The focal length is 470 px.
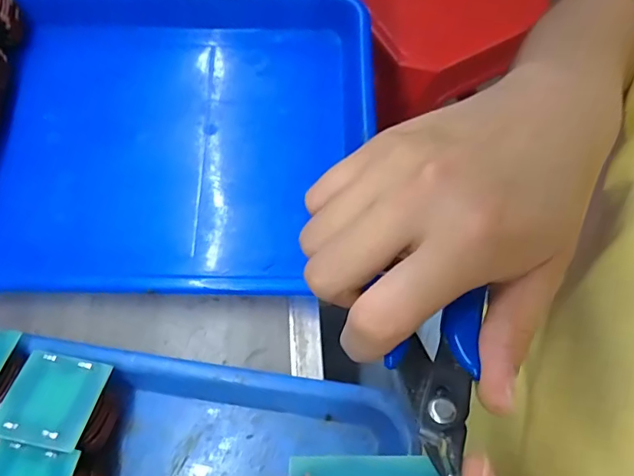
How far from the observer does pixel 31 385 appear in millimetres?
236

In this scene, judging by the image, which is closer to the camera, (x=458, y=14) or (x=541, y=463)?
(x=541, y=463)

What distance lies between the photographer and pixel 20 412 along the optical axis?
22.5 cm

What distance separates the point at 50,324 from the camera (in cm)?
29.7

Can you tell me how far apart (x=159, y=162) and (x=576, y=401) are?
0.997 ft

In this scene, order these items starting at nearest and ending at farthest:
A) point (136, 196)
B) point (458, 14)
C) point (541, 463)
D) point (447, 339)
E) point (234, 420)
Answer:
point (447, 339) < point (541, 463) < point (234, 420) < point (136, 196) < point (458, 14)

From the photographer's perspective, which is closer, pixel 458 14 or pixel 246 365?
pixel 246 365

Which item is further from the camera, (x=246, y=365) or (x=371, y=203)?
(x=246, y=365)

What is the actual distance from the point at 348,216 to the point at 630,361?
146mm

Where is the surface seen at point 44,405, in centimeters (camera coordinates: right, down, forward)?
(-13.7, 8.5, 22.9)

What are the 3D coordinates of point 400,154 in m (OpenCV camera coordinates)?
(0.027, -0.027, 0.161)

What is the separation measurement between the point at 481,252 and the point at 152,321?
230mm

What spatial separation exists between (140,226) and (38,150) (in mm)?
100

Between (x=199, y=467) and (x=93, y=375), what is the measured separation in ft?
0.265

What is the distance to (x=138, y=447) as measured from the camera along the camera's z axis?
0.267 m

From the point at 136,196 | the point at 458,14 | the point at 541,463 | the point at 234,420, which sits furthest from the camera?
the point at 458,14

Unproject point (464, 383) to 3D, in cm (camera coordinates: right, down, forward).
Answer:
(4.2, 4.2, 13.5)

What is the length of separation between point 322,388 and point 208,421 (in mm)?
74

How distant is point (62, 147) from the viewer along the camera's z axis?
356 millimetres

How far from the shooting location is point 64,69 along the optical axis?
375 mm

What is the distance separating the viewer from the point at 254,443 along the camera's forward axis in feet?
0.878

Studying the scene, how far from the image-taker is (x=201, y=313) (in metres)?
0.303

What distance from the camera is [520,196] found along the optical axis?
0.147 meters
